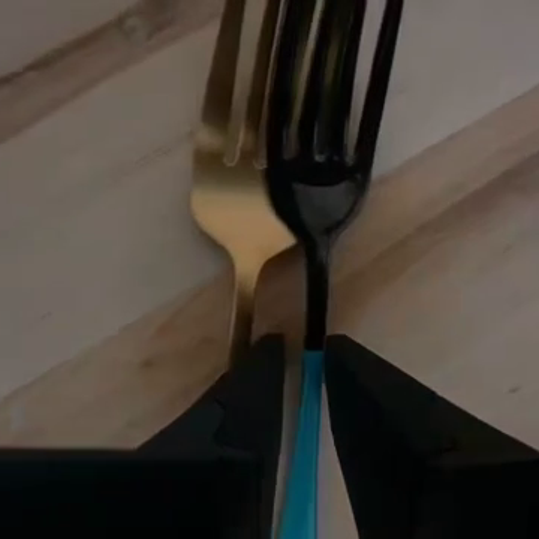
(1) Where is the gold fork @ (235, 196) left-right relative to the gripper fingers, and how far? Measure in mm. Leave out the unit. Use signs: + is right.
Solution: -16
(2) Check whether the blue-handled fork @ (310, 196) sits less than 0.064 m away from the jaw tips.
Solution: yes
